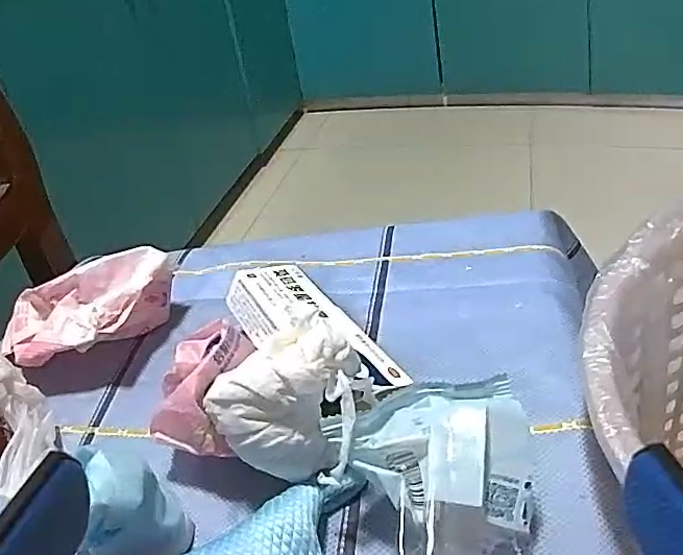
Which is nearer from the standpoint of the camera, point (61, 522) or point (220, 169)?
point (61, 522)

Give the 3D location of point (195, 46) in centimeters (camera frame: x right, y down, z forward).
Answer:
(-30.7, -48.1, 125.7)

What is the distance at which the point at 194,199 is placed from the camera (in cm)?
129.6

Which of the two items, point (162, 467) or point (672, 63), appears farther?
point (672, 63)

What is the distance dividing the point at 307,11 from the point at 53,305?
1509mm

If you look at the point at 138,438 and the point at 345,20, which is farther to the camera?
the point at 345,20

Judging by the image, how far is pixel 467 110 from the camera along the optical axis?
174.9cm

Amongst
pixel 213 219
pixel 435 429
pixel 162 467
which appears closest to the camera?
pixel 435 429

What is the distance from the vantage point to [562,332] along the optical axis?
34.4 cm

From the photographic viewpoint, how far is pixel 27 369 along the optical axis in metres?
0.393

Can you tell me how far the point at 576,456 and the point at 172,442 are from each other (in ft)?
0.623

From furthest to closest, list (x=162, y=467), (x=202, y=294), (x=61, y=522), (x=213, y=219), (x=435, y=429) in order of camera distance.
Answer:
(x=213, y=219) > (x=202, y=294) > (x=162, y=467) > (x=435, y=429) > (x=61, y=522)

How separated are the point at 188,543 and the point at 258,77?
4.703ft

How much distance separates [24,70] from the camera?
784 millimetres

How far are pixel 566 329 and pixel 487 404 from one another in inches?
5.11

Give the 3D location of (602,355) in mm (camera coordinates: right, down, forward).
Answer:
(111, 33, 257)

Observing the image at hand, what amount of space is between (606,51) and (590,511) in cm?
163.6

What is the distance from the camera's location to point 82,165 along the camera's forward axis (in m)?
0.934

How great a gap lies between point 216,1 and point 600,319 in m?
1.289

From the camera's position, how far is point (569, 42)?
1592 millimetres

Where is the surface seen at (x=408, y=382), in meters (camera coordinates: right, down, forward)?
(0.032, 0.051, 0.309)

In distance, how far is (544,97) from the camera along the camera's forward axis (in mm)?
1704

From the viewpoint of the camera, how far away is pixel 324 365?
0.871 feet
